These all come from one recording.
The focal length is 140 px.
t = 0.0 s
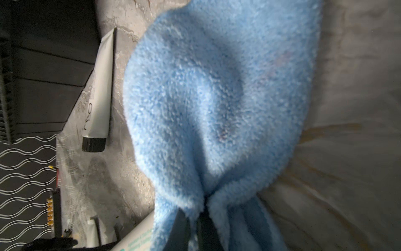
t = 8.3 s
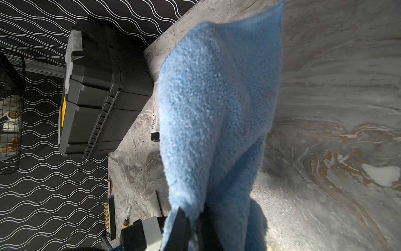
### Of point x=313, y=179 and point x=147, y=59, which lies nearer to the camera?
point x=313, y=179

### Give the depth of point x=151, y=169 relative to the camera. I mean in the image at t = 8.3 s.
0.410 m

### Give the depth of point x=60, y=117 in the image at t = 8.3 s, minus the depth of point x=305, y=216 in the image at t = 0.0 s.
0.429 m

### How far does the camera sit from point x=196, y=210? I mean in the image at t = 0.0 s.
0.073 m

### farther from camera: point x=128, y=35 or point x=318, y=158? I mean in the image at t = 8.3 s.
point x=128, y=35

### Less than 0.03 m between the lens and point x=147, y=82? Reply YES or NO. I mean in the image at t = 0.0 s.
NO

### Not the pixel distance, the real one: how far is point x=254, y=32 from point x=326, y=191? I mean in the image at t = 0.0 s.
0.074 m

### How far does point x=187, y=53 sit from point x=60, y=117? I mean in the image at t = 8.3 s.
0.633 m

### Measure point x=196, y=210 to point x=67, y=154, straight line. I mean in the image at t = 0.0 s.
0.495 m

